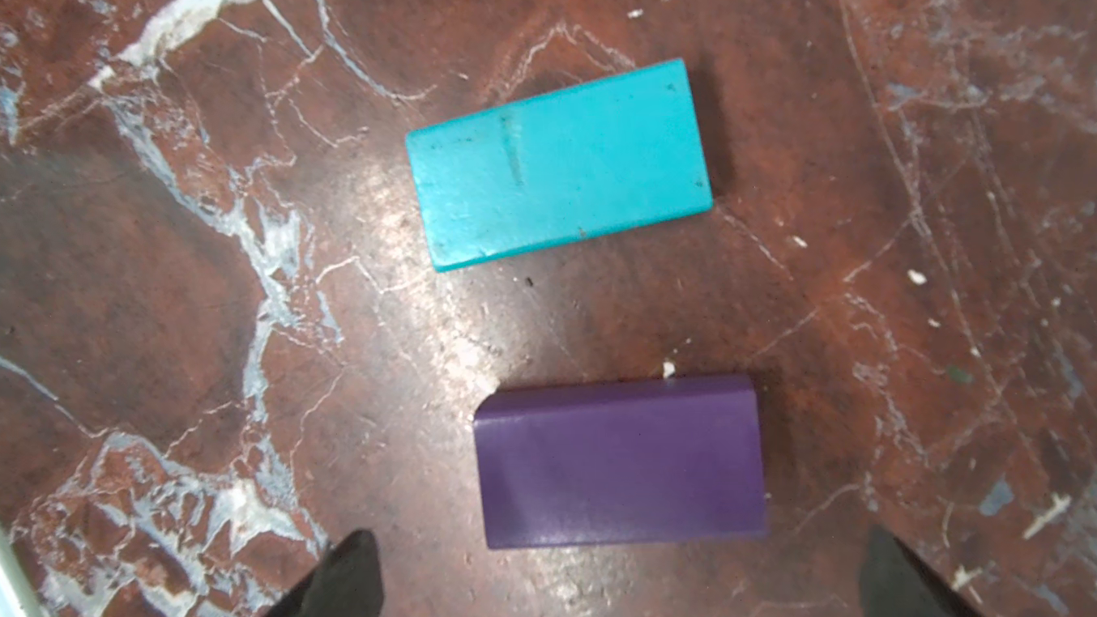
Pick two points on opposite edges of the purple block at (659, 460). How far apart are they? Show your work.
Real size: about 6.0 cm
Opposite edges: (478, 472), (762, 454)
Size in pixels = sqrt((762 - 478)^2 + (472 - 454)^2) = 285 px
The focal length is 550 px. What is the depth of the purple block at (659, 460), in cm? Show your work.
Distance from the camera = focal length * real size / size in pixels = 550 * 6.0 / 285 = 11.6 cm
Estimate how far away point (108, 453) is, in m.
0.143
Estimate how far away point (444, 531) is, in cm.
13.6
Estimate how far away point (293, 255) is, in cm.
13.5
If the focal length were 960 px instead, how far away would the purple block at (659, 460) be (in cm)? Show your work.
Distance from the camera = focal length * real size / size in pixels = 960 * 6.0 / 285 = 20.2 cm
